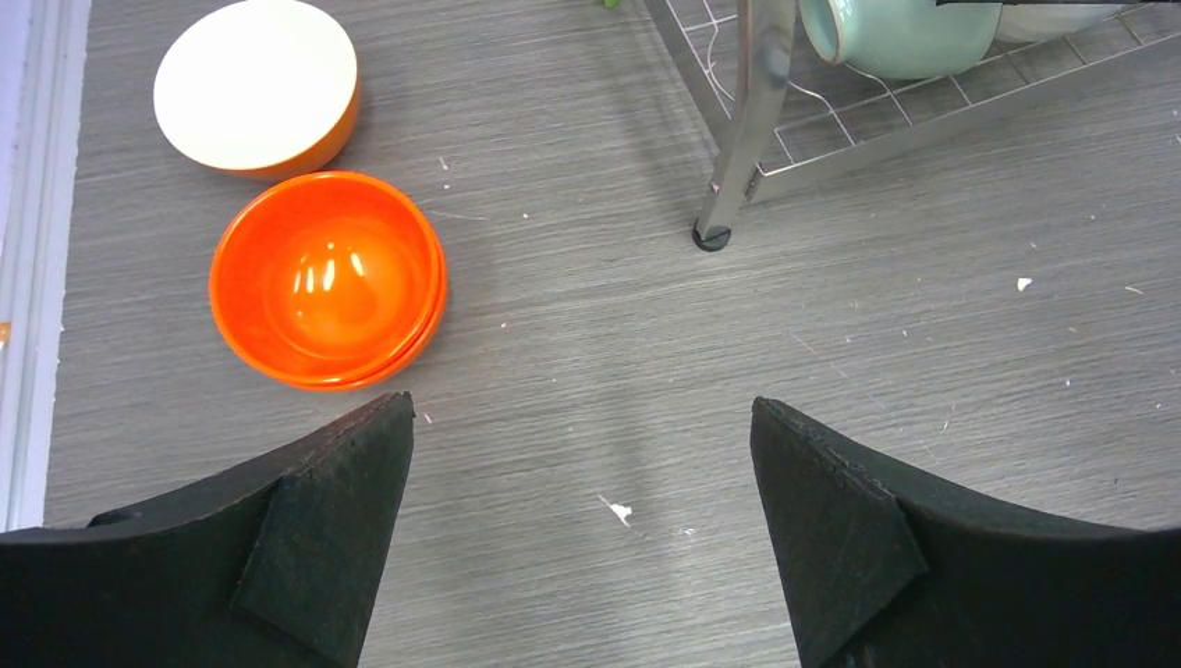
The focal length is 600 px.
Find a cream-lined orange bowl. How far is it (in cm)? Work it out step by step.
Position in the image: (256, 96)
Edge pixels: (155, 90), (360, 90)
Span in pixels = 360 − 155 = 205 px
Real span ≈ 11.9 cm
Distance = focal length × real span ÷ span in pixels = 600 × 11.9 ÷ 205 = 34.8 cm
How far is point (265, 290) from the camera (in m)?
0.310
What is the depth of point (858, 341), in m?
0.353
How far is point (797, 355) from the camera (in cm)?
35.1
